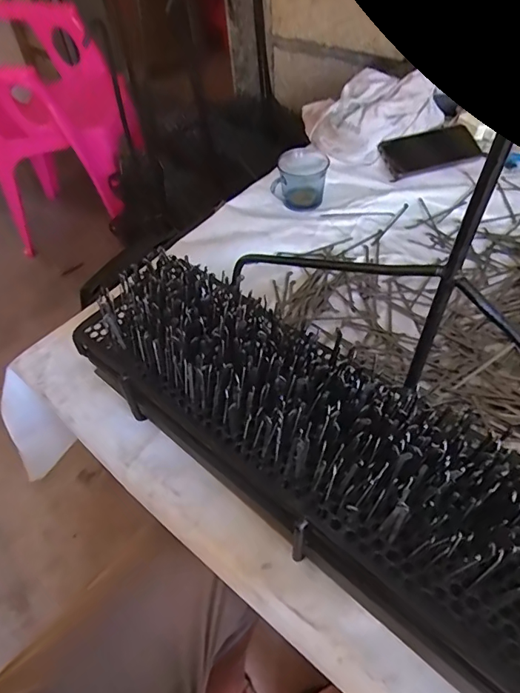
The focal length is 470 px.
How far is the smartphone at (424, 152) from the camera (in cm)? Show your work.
Opposite edges: (384, 162), (474, 138)
Real size parallel to the image plane ≈ 15.4 cm
Apparent size = √((474 − 384)² + (162 − 138)²) = 93 px
Depth = focal length × real size ÷ apparent size = 470 × 15.4 ÷ 93 = 77.8 cm
